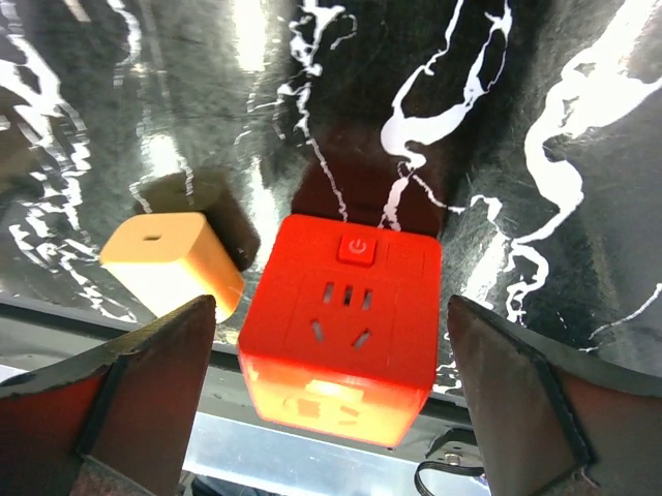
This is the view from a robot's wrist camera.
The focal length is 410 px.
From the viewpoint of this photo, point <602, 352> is 7.4 in away.
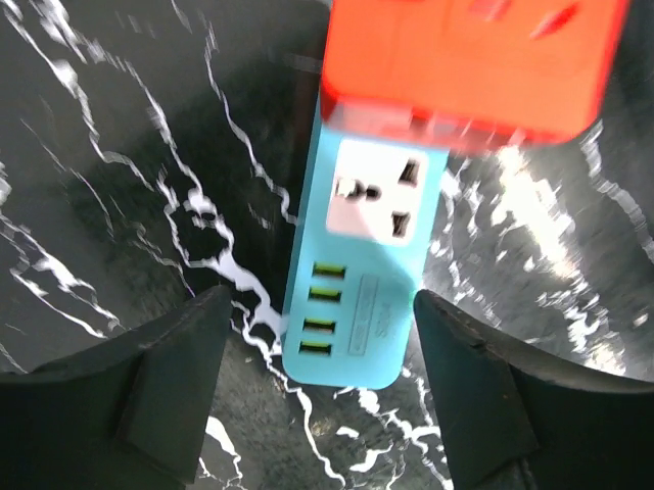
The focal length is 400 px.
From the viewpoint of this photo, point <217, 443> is 7.5 in away.
